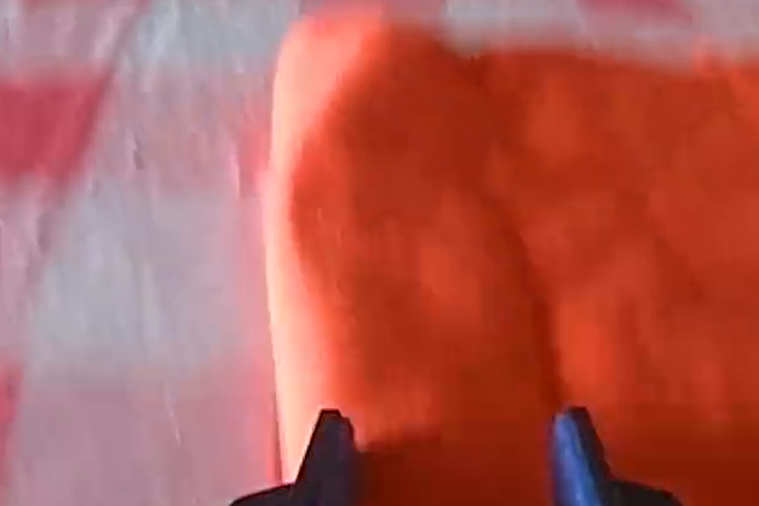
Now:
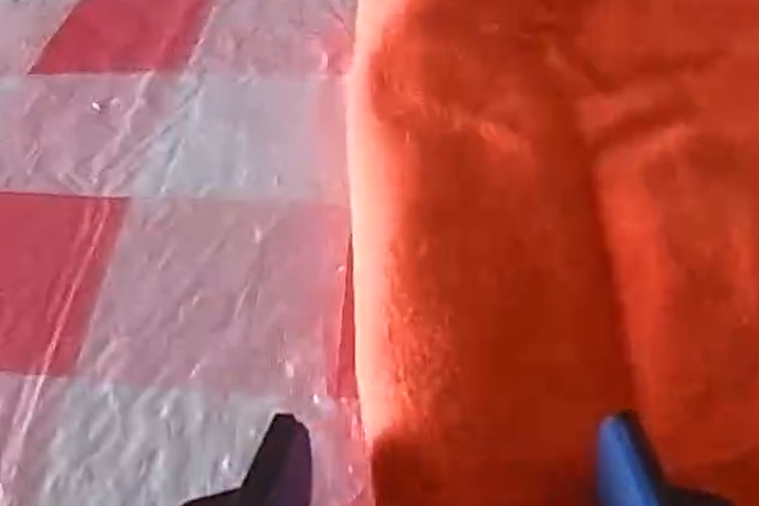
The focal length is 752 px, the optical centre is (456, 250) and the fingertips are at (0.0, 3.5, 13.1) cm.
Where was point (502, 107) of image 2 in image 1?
[437, 229]
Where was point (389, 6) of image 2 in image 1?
[308, 108]
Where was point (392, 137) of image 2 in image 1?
[317, 276]
